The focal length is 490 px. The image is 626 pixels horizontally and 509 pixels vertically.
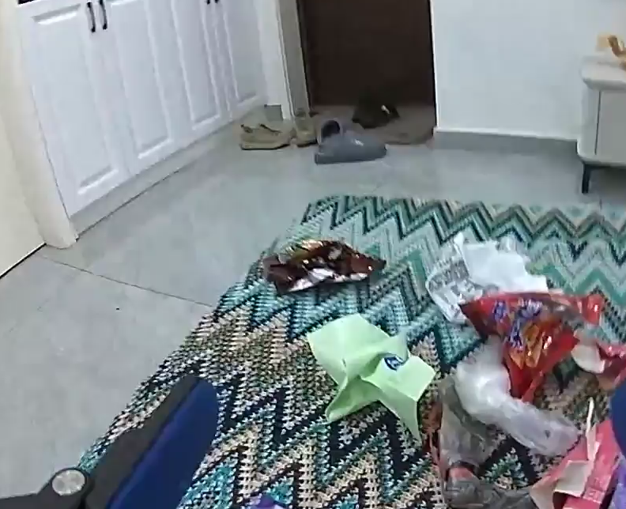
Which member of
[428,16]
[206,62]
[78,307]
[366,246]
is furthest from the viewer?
[206,62]

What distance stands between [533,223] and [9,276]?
1756 mm

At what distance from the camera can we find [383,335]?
12.19 inches

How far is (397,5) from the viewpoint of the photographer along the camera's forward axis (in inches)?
78.09

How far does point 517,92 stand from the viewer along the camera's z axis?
1.66 m

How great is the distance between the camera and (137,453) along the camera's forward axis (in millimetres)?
82

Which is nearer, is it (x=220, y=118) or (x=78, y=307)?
(x=78, y=307)

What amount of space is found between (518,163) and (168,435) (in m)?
1.87

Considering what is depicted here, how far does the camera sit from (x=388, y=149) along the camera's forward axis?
2.00 metres

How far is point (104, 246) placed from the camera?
161.7cm

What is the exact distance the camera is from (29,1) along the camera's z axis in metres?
1.32

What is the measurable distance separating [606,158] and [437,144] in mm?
727

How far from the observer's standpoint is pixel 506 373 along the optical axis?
274 millimetres

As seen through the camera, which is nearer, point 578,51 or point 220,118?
point 578,51

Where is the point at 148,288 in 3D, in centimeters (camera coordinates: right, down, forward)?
(-48.6, 10.0, 136.3)

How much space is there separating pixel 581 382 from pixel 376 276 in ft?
0.65

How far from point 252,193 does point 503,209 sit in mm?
1410

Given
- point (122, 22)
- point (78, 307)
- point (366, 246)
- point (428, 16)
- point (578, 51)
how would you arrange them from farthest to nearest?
point (428, 16)
point (122, 22)
point (578, 51)
point (78, 307)
point (366, 246)

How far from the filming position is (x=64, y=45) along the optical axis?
1.50 meters

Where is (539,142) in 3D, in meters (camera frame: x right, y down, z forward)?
(0.871, -0.440, 1.708)

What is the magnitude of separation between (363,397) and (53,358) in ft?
3.77

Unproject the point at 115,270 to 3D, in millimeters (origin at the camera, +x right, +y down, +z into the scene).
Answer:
(-640, 54, 1474)

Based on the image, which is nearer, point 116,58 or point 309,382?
point 309,382
